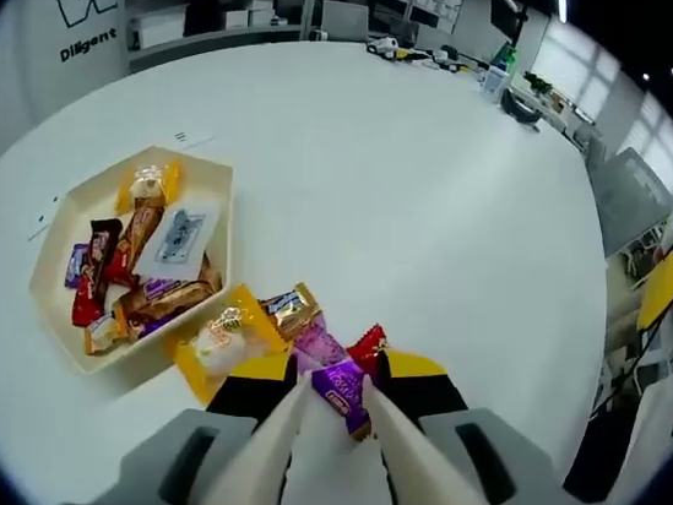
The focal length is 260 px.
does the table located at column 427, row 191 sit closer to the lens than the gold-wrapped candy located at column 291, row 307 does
no
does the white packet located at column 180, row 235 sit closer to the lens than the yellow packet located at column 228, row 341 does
no
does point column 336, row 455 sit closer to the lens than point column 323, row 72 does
yes
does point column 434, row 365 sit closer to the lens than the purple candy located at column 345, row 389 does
yes
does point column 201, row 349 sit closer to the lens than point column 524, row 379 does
yes
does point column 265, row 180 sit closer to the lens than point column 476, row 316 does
no
